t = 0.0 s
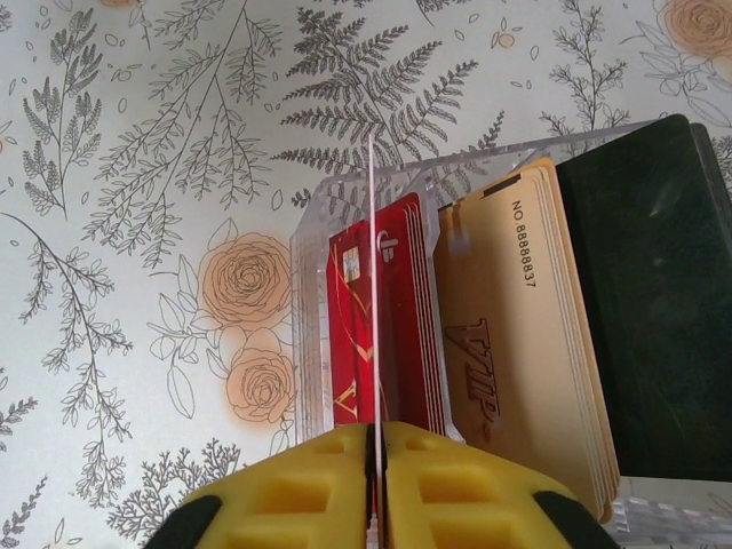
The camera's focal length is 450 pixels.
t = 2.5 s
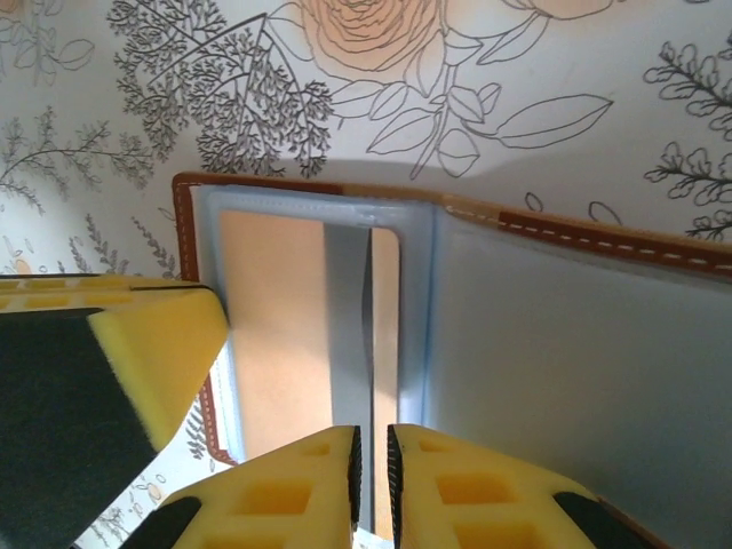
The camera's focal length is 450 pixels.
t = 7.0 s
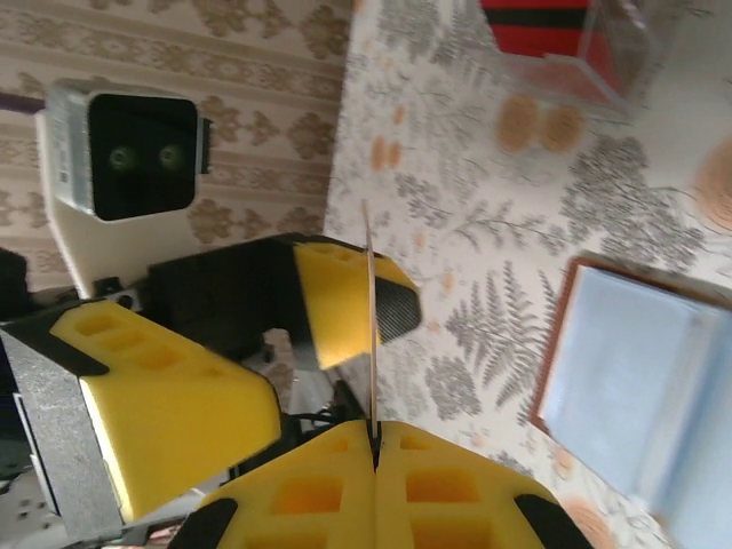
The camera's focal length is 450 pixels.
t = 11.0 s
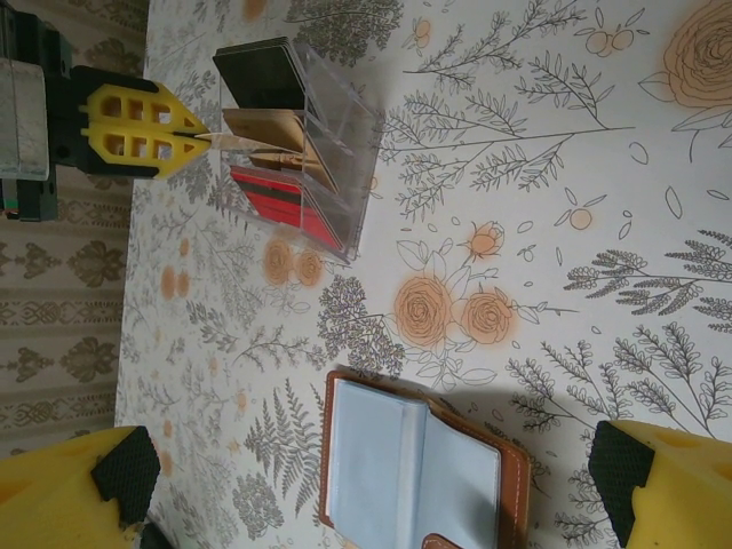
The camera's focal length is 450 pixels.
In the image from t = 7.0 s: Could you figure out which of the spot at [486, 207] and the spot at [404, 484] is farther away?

The spot at [486, 207]

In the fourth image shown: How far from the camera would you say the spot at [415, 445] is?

0.240 m

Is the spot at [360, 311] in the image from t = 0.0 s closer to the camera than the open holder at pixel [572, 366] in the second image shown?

No

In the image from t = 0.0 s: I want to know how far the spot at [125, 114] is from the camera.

0.203 m

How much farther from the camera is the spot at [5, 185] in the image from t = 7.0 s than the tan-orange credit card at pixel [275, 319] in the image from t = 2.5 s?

0.423 m

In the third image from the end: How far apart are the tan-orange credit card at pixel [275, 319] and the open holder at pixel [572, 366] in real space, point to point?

0.072 m

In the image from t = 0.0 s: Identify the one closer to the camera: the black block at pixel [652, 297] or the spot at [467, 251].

The black block at pixel [652, 297]

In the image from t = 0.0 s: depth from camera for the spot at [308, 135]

0.196 m

